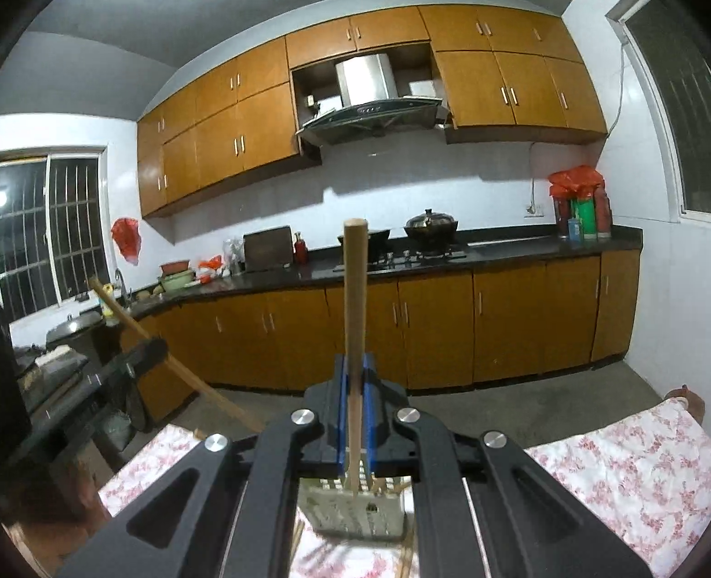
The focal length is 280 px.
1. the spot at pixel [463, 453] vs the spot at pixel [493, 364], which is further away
spot at pixel [493, 364]
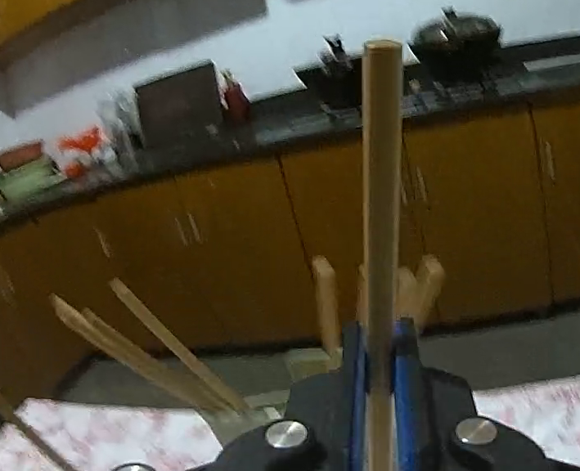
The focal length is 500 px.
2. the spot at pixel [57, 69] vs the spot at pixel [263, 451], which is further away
spot at pixel [57, 69]
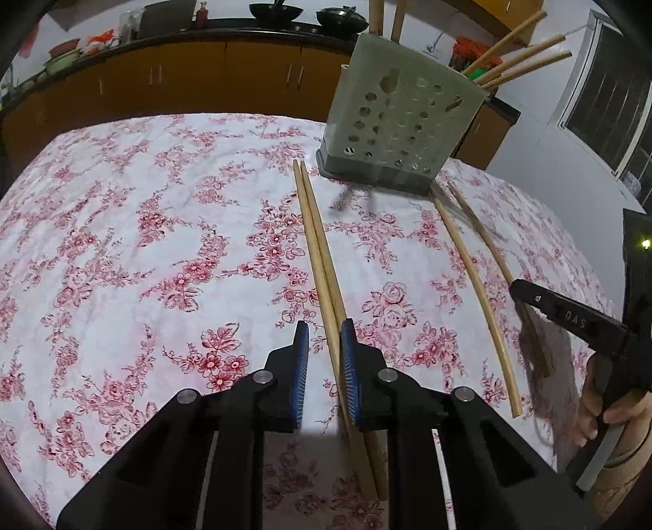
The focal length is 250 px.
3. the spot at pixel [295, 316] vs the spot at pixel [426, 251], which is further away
spot at pixel [426, 251]
